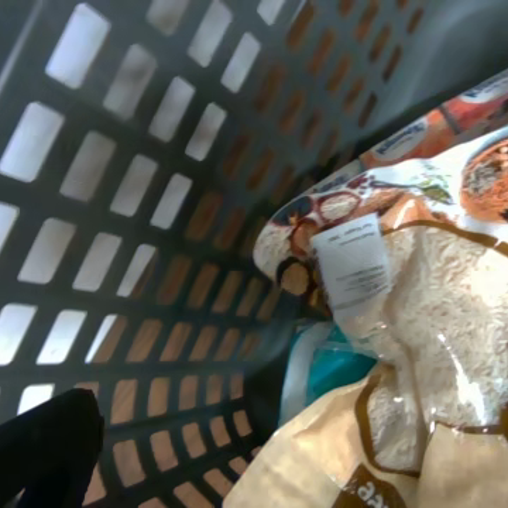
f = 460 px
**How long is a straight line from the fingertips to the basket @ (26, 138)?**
Approximately 133 mm.

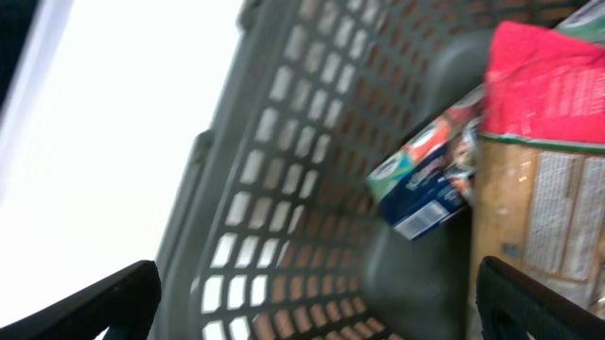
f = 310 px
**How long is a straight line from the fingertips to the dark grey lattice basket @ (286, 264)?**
Approximately 203 mm.

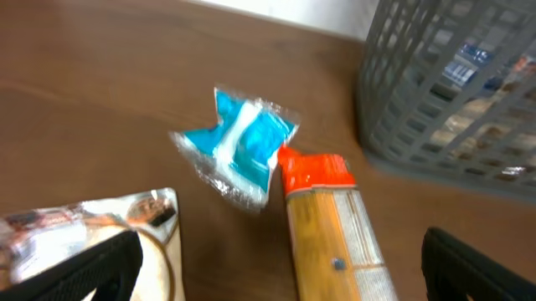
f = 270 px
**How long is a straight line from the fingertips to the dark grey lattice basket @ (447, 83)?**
Approximately 219 mm.

